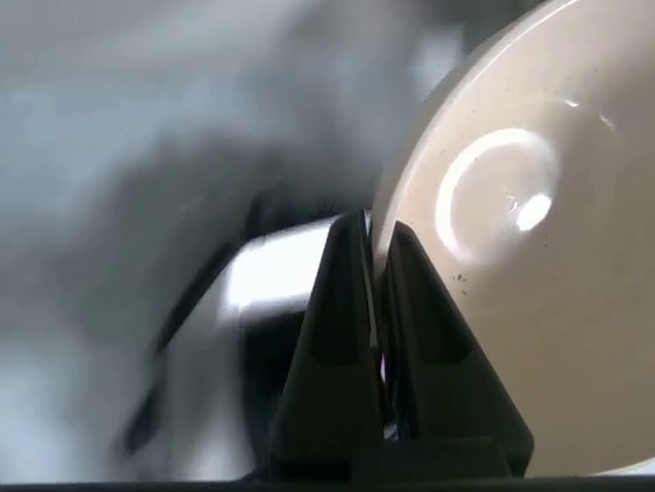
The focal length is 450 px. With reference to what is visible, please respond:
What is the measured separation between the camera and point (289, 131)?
30.43 inches

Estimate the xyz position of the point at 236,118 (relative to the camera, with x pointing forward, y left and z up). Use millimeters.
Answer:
(734, 149, 209)

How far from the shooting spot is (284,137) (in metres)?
0.770

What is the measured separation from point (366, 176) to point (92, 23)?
0.488 metres

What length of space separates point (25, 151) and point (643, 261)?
2.381 ft

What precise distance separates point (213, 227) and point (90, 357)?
0.923 feet

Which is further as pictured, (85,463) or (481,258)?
(85,463)

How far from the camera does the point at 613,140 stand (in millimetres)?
158

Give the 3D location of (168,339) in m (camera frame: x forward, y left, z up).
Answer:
(0.540, 0.193, -0.113)

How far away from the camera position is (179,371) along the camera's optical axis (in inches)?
21.20

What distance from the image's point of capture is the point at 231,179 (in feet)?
2.454

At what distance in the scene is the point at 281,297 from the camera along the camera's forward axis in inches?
22.05

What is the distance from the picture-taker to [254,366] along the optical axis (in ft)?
1.884

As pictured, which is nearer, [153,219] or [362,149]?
[153,219]

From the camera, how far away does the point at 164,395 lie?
0.542 m

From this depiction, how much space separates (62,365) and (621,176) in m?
0.775

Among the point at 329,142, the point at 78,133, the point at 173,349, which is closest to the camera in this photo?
the point at 173,349

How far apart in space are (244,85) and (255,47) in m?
0.062

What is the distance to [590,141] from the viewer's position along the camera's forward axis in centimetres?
15.9

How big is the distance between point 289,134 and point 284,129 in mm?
13

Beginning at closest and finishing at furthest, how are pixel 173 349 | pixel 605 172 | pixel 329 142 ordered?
pixel 605 172, pixel 173 349, pixel 329 142

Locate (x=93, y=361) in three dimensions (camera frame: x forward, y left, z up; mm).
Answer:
(711, 373, -184)

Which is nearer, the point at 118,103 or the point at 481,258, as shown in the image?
the point at 481,258
